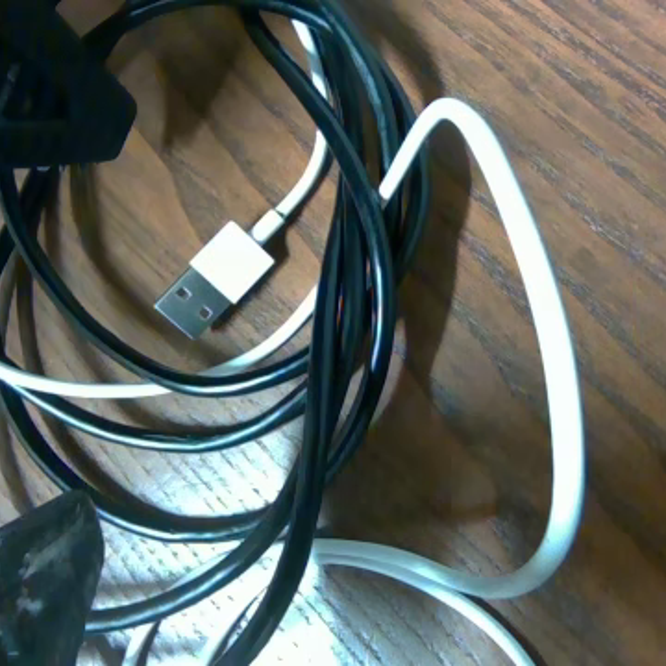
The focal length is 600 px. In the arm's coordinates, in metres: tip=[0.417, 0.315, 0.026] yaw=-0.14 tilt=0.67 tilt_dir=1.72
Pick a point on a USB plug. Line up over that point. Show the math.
USB plug: at (234, 261)
Where the gripper would land: (418, 530)
Gap right in the picture ~ -0.041 m
Gap up in the picture ~ 0.058 m
Picture right, in the arm's axes = (cos(yaw), sin(yaw)) = (cos(-0.14), sin(-0.14)) = (0.990, -0.140)
Picture up, in the arm's axes = (-sin(yaw), cos(yaw)) = (0.140, 0.990)
Move = gap right * picture right + gap up * picture up = -0.041 * (0.990, -0.140) + 0.058 * (0.140, 0.990) = (-0.032, 0.063) m
New position = tip + move = (0.417, 0.315) + (-0.032, 0.063) = (0.385, 0.378) m
Length of the move = sqrt((-0.032)**2 + 0.063**2) = 0.071 m
Lined up before the move (within 0.02 m)? 0.071 >= 0.02, so no
